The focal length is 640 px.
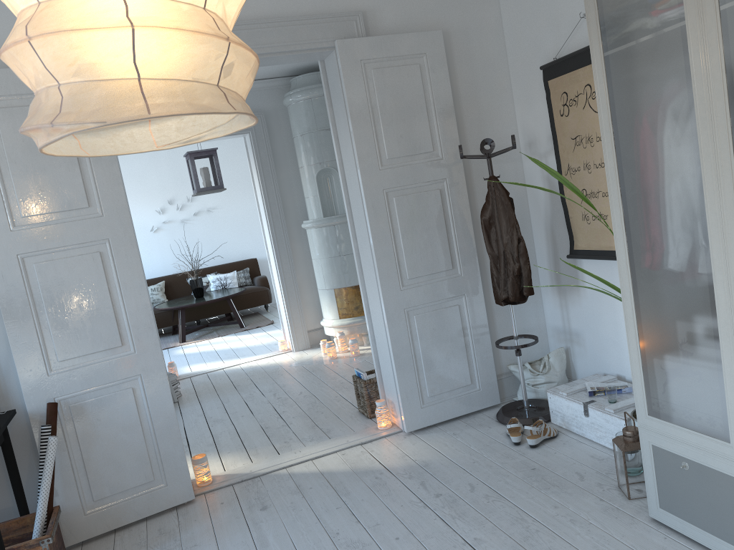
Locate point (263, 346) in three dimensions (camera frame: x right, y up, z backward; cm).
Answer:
(-120, -69, -735)

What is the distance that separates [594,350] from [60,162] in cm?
312

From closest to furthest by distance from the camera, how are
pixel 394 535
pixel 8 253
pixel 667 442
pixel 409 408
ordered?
pixel 667 442 → pixel 394 535 → pixel 8 253 → pixel 409 408

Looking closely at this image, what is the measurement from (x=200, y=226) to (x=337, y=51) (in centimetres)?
714

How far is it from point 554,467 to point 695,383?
1659 millimetres

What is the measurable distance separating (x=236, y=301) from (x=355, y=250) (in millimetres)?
5813

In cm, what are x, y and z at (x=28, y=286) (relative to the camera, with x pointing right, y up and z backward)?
(-162, 0, -305)

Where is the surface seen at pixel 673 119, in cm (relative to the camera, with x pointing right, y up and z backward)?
(211, 115, -438)

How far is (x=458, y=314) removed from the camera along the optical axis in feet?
12.9

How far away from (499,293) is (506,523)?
4.57 ft

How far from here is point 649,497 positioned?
252 cm

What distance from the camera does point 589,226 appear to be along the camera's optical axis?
11.8ft

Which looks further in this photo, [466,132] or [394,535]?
[466,132]

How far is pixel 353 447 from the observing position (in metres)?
3.83

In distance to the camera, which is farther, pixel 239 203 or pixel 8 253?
pixel 239 203

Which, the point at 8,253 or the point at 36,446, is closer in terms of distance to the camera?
the point at 8,253

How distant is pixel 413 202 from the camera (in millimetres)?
3771

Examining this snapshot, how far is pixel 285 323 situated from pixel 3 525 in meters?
4.01

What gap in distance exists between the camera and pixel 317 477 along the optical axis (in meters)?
3.51

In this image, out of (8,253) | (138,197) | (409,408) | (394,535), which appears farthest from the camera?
(138,197)

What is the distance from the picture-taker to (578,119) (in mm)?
3468

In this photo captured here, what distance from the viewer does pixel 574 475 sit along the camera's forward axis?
3.00 m

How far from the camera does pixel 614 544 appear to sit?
242 cm
